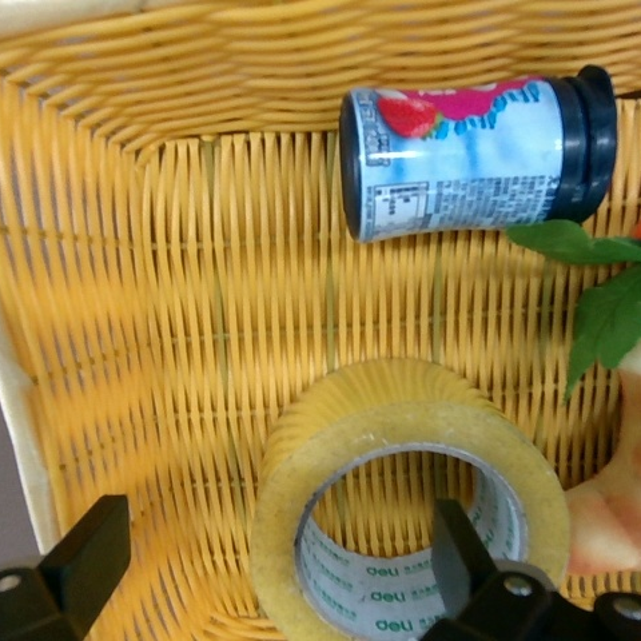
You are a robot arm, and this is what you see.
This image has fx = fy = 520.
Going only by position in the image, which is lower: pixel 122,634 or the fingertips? Pixel 122,634 is lower in the image.
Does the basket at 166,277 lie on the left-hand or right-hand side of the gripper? With respect to the fingers, the basket at 166,277 is located on the left.
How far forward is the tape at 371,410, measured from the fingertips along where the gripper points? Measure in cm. Ignoring sideways offset, the tape at 371,410 is ahead of the fingertips along the tool axis by 0.6 centimetres.
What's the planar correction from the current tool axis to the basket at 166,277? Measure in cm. In the end effector's frame, pointing the fingers straight at the basket at 166,277 calls for a shift of 4.9 centimetres to the left and 7.3 centimetres up.
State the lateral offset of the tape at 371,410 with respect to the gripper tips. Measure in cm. Relative to the jaws, the side-to-side position of the tape at 371,410 is 2.8 centimetres to the right.
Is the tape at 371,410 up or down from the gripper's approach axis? In the gripper's frame, pointing straight at the tape at 371,410 requires the gripper to move up.
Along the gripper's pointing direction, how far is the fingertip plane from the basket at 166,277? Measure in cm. Projected onto the approach axis, the distance from the fingertips to the basket at 166,277 comes to 4.7 centimetres.
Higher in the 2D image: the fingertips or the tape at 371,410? In the 2D image, the tape at 371,410 appears higher than the fingertips.
